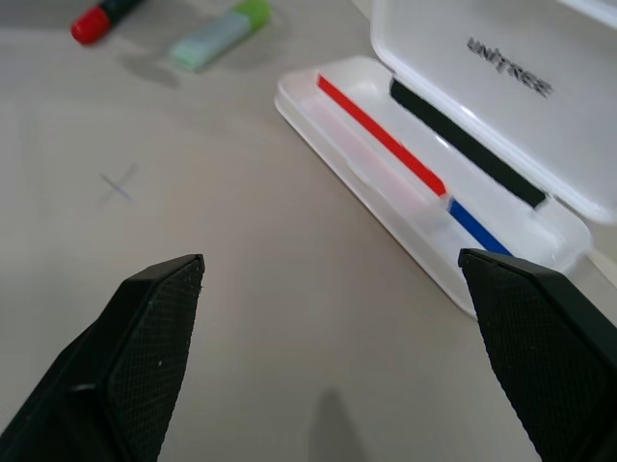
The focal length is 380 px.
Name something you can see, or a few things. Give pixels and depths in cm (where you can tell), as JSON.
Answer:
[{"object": "flat white hard-plastic pencil case", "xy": [502, 124], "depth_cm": 25.3}, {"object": "faint pencilled cross", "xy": [119, 184], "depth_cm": 20.2}, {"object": "beige worktop", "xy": [242, 290]}]

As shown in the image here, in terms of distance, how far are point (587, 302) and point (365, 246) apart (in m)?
0.13

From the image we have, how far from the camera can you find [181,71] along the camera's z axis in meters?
0.29

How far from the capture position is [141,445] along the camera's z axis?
0.07m

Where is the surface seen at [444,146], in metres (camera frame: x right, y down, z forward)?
(0.096, -0.058, 0.258)

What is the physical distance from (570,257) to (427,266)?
0.09m

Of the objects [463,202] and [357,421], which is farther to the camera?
[463,202]

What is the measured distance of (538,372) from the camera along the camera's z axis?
0.226ft

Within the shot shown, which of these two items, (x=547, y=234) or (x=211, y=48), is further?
(x=211, y=48)

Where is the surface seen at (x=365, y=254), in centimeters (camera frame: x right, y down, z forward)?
(3.2, 1.2, 19.4)

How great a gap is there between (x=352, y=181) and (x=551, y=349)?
16.7cm

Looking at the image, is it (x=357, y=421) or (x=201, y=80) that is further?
(x=201, y=80)

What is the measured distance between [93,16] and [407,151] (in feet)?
0.86

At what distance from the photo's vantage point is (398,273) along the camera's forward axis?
0.19m

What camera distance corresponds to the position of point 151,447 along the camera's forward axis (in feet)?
0.23

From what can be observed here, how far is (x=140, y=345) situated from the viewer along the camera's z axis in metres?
0.06

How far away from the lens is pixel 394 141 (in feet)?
0.82

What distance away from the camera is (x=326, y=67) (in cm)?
28.8
